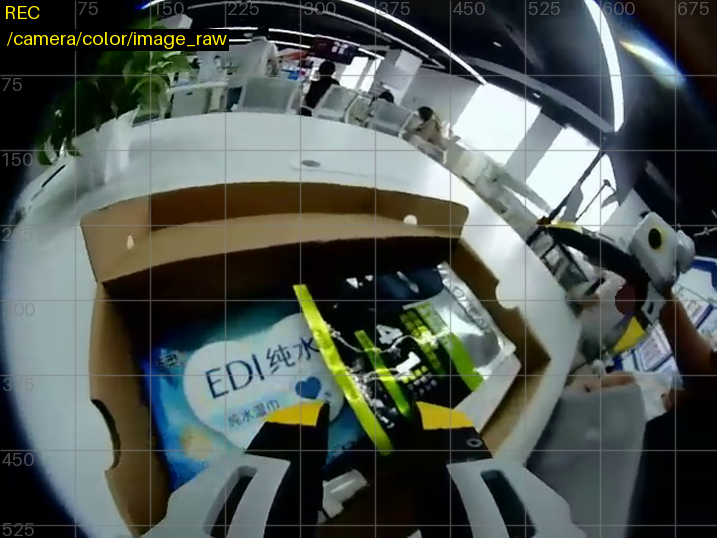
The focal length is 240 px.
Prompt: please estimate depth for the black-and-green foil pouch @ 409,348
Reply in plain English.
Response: The black-and-green foil pouch @ 409,348 sits about 14.7 cm away.

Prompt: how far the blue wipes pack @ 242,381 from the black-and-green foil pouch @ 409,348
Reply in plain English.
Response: About 10.5 cm.

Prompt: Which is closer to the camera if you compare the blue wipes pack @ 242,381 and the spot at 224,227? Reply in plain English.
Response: I'd say the blue wipes pack @ 242,381.

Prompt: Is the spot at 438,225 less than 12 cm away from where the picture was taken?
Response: no

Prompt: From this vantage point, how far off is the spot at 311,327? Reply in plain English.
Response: 13.4 cm.

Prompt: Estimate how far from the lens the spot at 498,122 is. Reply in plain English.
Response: It's 321.2 cm away.

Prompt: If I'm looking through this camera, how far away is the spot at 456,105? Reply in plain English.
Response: 362.0 cm from the camera.

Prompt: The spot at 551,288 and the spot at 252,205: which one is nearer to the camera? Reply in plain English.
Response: Should be the spot at 252,205.

